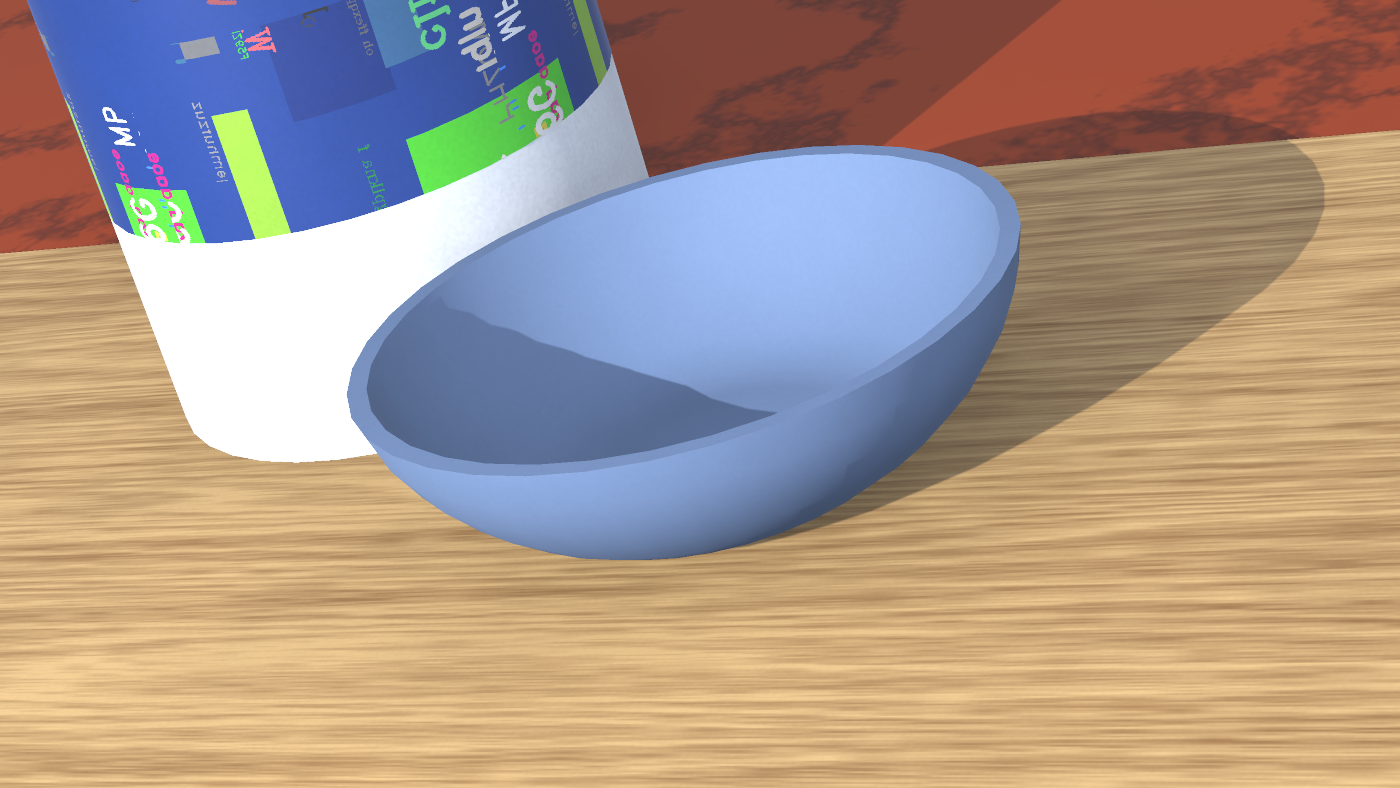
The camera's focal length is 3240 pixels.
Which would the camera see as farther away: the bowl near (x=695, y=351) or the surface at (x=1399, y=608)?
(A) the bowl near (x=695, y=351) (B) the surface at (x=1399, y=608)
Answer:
A
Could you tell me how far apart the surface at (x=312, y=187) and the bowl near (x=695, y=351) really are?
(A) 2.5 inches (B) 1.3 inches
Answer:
A
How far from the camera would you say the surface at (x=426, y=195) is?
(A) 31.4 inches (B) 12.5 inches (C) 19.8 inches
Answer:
C
